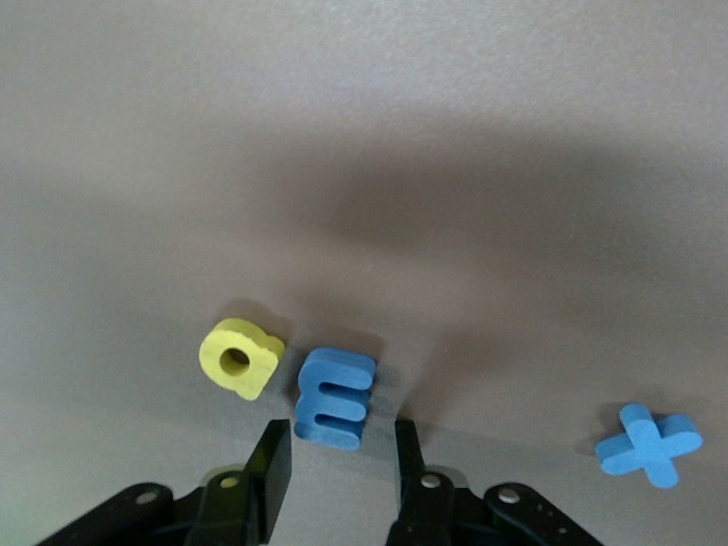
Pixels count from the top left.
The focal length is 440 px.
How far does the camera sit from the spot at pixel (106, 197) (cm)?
13.4 cm.
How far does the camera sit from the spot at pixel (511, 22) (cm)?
9.9 cm.
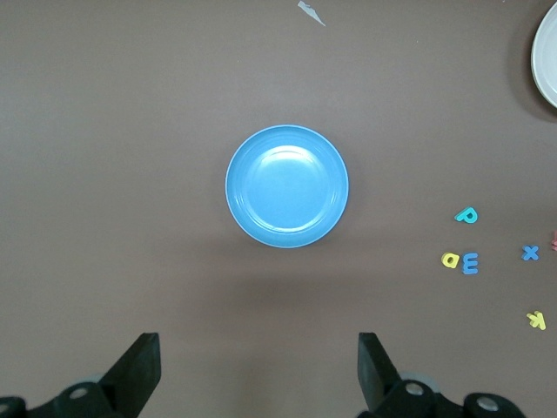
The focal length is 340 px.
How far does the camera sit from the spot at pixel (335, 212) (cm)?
54.9 cm.
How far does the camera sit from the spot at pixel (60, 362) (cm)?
62.1 cm.
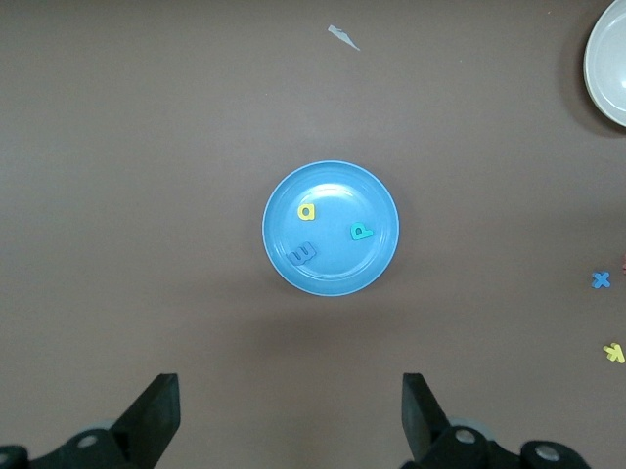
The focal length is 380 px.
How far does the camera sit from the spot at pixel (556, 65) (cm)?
54.1 cm.
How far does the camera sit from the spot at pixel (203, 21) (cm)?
53.2 cm.
